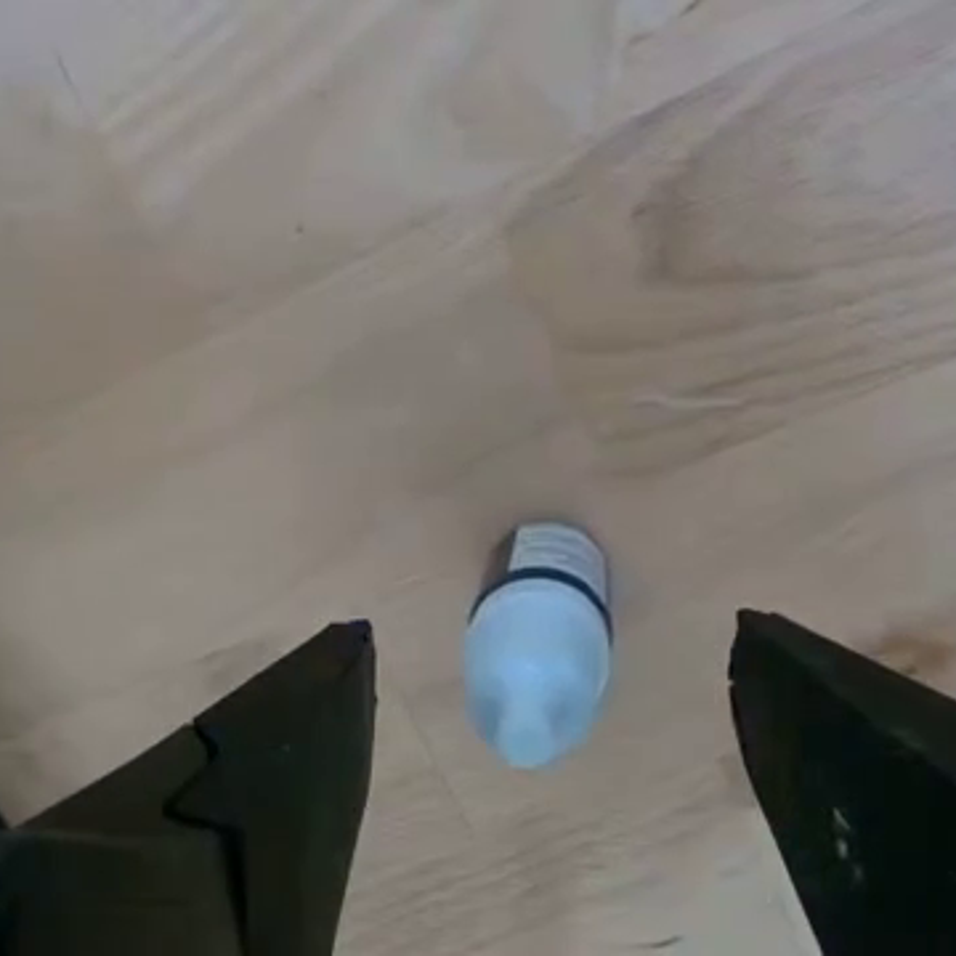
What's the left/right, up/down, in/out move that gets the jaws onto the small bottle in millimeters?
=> The end effector reaches the small bottle with its fingertips after moving 2 mm to the left, 6 mm up and 11 mm back.
